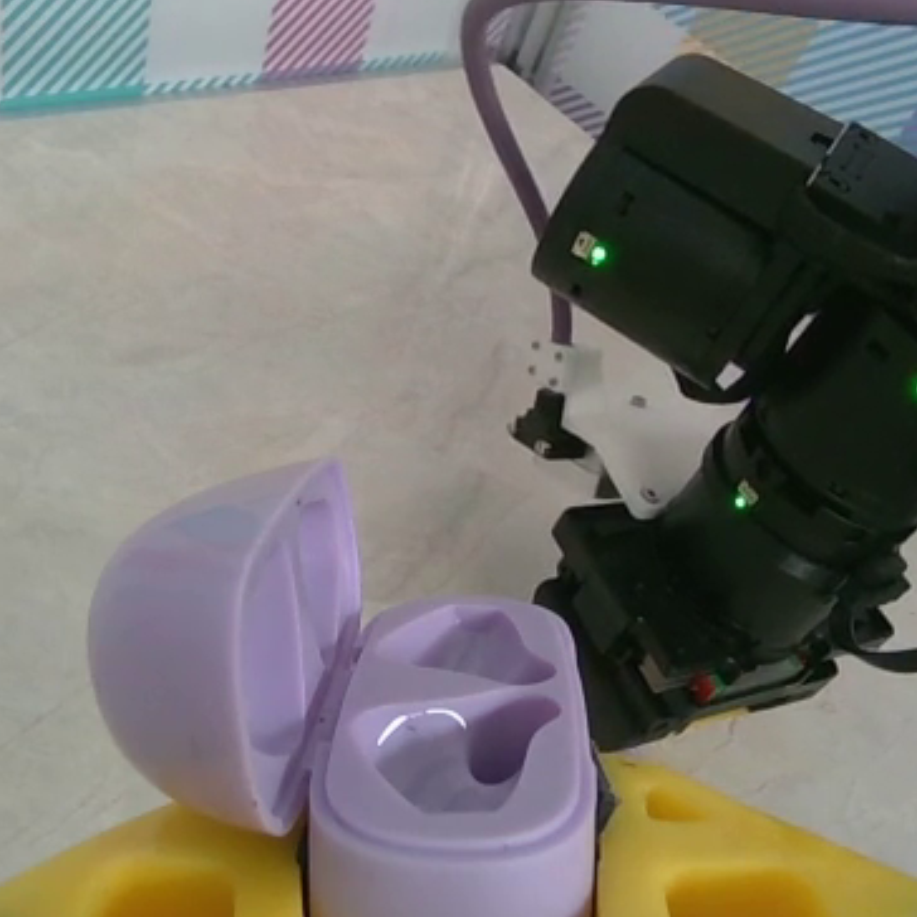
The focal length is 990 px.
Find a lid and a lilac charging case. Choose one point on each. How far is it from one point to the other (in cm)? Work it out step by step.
Lid: pixel (225, 613), depth ≈ 6.5 cm
Lilac charging case: pixel (421, 731), depth ≈ 7.5 cm
Difference across the image ≈ 1.7 cm
Depth difference = 7.5 − 6.5 = 1.0 cm
Straight-line distance = √(difference across the image² + depth difference²) = √(1.7² + 1.0²) = 2.0 cm
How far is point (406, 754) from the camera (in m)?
0.07
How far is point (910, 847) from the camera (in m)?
0.39
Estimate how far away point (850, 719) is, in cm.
42.1
